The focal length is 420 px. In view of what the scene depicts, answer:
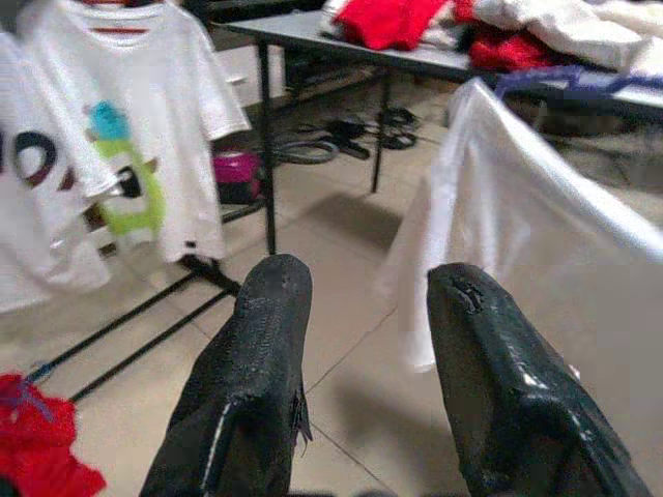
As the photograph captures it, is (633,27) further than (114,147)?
No

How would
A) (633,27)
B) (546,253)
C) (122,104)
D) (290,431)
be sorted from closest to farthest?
(290,431), (546,253), (633,27), (122,104)

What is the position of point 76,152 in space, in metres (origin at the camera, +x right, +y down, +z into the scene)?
(-0.410, -0.151, 0.663)

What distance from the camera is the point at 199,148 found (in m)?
0.893

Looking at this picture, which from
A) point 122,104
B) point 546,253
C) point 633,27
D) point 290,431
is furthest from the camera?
point 122,104

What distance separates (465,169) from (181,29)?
0.630m

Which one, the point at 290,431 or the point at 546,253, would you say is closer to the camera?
the point at 290,431

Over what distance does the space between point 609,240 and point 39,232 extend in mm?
788

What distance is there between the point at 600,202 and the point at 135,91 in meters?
0.807

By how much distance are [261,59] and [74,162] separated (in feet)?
1.604

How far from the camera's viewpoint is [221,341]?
0.232ft

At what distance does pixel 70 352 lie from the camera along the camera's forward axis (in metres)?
1.001

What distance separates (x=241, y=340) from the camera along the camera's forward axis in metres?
0.068

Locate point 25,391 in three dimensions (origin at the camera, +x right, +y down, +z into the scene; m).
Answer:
(-0.653, 0.303, 0.886)

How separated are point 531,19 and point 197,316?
3.219 ft

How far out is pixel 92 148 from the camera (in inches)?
26.70

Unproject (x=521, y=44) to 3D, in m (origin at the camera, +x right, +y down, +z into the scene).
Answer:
(0.294, -0.323, 0.661)

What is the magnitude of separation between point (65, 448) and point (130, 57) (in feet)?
2.494

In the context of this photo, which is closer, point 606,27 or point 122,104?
point 606,27

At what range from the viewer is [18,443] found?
2.639 feet

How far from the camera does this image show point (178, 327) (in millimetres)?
1081

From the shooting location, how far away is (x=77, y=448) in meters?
0.840

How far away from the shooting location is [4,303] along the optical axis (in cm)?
75.1
